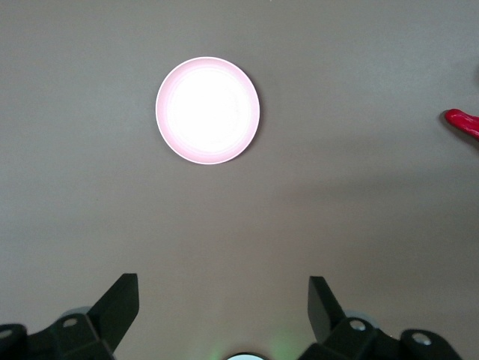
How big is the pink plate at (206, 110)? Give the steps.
Actual size ≈ 19.7 cm
Edge pixels: (207, 57), (207, 164)
Size in the image = 164 − 57 = 107 px
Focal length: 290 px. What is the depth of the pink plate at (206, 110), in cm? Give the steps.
Depth = focal length × actual size / size in the image = 290 × 19.7 / 107 = 53.4 cm
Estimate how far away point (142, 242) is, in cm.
63.4
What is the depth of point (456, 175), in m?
0.57
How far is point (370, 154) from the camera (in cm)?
57.3
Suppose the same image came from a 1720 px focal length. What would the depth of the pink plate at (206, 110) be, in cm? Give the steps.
Depth = focal length × actual size / size in the image = 1720 × 19.7 / 107 = 316.7 cm
